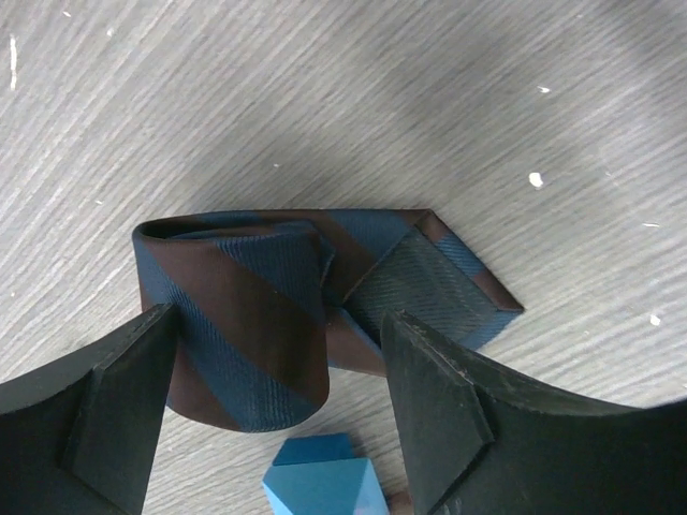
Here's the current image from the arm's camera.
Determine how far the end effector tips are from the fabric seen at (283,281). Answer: 1.3 centimeters
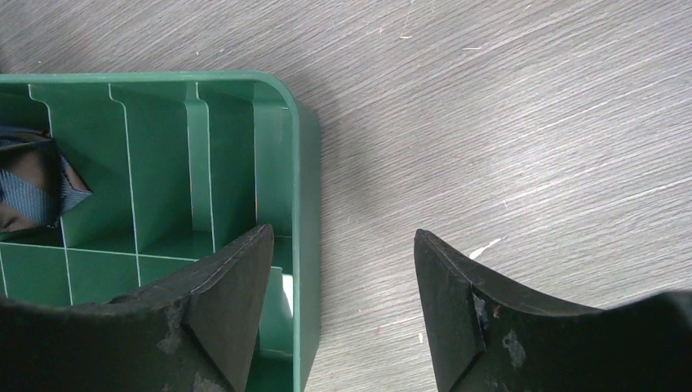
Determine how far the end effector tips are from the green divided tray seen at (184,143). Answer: 20.4 centimeters
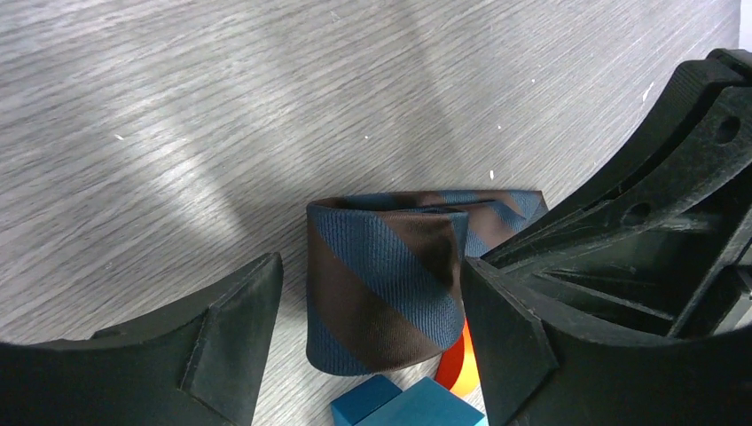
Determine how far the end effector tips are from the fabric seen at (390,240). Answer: 2.4 centimeters
